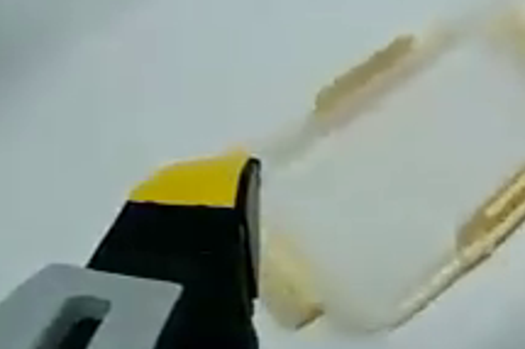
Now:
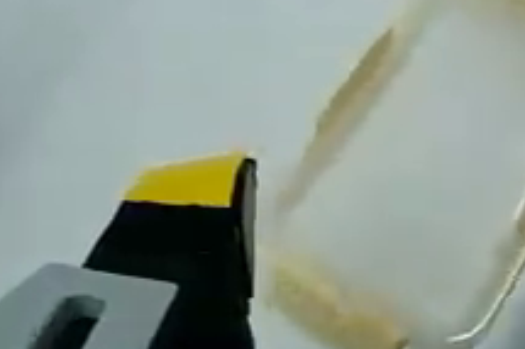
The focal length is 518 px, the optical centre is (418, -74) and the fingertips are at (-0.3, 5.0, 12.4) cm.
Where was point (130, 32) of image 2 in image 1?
out of view
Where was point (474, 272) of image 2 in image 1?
[408, 266]
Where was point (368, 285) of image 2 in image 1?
[311, 252]
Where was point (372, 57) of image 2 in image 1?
[387, 55]
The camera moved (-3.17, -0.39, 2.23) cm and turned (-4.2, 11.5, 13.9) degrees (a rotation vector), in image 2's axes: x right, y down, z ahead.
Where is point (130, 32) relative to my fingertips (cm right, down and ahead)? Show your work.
Same point in image 1: out of view, so can't triangulate
Depth by eye ~ 29.7 cm
Right of the camera ~ -18.9 cm
Down from the camera ~ 7.0 cm
Offset = (right, down, depth) - fingertips = (-18.9, 7.0, 29.7) - (-0.3, 5.0, 12.4) = (-18.6, 2.0, 17.3) cm
Between the fingers? no
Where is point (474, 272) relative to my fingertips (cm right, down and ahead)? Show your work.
Same point in image 1: (408, 266)
Lens distortion: large, but it mostly cancels out here
With the camera's turn undone = (408, 266) rotated by (4.2, -11.5, -13.9) degrees = (382, 222)
Disparity in x = 382 - 474 = -92 px
Pixels from centre = 382 - 418 = -36 px
Depth = (focal length * move right - pixels from centre * move ahead) / disparity = (518 * (-3.17) - (-36) * 2.23) / (-92) = (-1642.06 - (-80.28)) / (-92) = -1561.78 / (-92) = 17.0 cm
Right of the camera ~ 2.2 cm
Down from the camera ~ 13.6 cm
Offset = (right, down, depth) - fingertips = (2.2, 13.6, 17.0) - (-0.3, 5.0, 12.4) = (2.5, 8.6, 4.6) cm
Between the fingers? no
